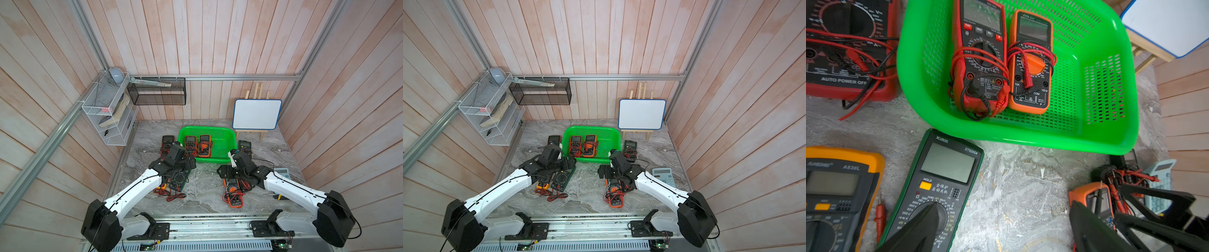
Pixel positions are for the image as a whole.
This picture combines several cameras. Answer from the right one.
Is the spot at pixel (917, 31) nearer the camera than the dark green multimeter at (941, 174) is? Answer: yes
Is the orange multimeter at (1030, 65) nearer the camera than the spot at pixel (853, 147) is? Answer: no
Is the red multimeter at (981, 65) nearer the camera than the spot at pixel (1079, 22) is? Answer: yes
From where this photo was taken, how far away is the spot at pixel (1056, 147)? Answer: Approximately 17.9 cm.
What's the range from the camera to the spot at pixel (956, 36)? Answer: 18.4 cm, roughly.
Tell me the distance from the viewpoint to the spot at pixel (997, 56). Answer: Around 20.1 cm.
The spot at pixel (863, 31) is how far from the camera? Answer: Estimated at 16.8 cm.
